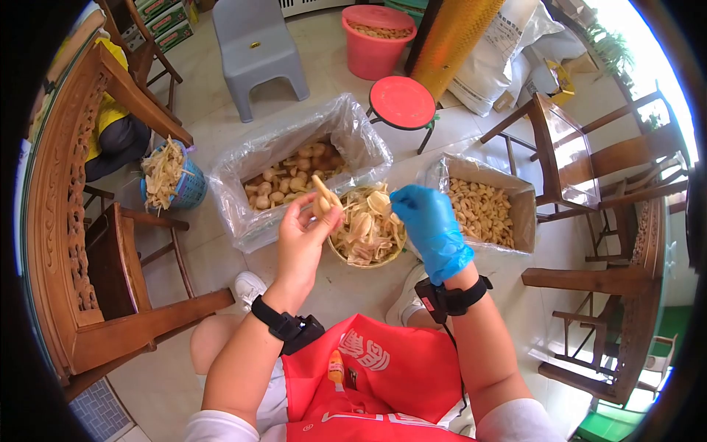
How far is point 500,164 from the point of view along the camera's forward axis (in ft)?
2.83

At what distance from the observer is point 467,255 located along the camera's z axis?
9.95 inches

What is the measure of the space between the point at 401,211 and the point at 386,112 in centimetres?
46.1

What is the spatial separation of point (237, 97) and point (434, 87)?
2.468ft

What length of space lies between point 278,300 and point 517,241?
726 millimetres

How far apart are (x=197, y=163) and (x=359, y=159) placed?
0.73m

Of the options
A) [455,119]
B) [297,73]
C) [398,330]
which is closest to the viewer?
[398,330]

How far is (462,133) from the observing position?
36.12 inches

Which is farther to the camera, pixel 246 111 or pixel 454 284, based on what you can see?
pixel 246 111

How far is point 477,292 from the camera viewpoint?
239mm

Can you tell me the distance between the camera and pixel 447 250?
0.832ft

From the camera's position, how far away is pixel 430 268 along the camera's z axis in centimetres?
26.6

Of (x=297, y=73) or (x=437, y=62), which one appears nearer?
(x=437, y=62)

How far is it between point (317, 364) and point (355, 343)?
132 millimetres

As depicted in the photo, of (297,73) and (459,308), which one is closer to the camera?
(459,308)

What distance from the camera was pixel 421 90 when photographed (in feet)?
2.17

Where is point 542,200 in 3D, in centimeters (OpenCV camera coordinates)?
(59.8, -6.3, 55.4)

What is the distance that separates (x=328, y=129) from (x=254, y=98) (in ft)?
1.80

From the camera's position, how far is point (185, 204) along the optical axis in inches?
25.58

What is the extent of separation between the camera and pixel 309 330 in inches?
11.08

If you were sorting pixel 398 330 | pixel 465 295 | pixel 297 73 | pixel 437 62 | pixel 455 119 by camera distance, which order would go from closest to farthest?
pixel 465 295
pixel 398 330
pixel 437 62
pixel 297 73
pixel 455 119

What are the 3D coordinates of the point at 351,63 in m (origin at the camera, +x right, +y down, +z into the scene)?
(-0.031, -0.665, 0.797)

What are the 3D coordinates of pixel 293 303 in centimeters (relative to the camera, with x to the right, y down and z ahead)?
(-8.1, 10.5, 25.9)
